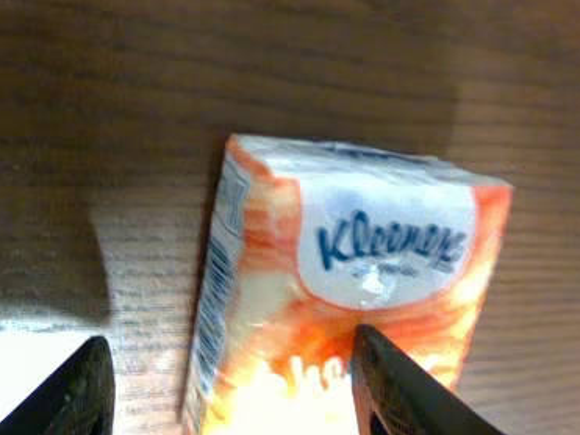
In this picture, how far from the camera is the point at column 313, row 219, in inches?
3.2 inches
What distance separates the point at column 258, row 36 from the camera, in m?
0.095 metres
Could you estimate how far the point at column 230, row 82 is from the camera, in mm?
96 millimetres
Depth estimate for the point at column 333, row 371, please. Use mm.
96 millimetres
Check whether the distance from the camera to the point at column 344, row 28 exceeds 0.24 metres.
No
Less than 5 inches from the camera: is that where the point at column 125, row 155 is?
Yes
